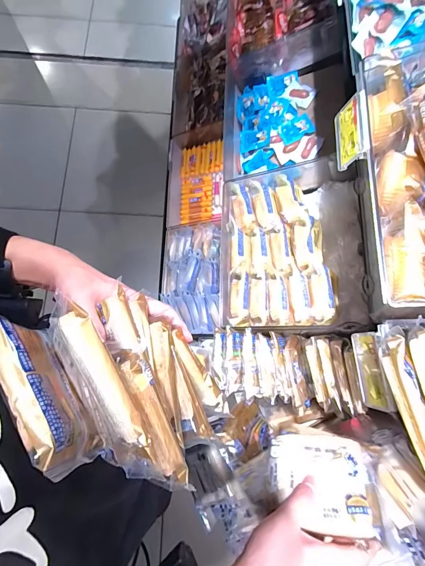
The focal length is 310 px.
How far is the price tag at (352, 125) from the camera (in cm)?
37.5
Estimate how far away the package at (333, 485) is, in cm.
35.7
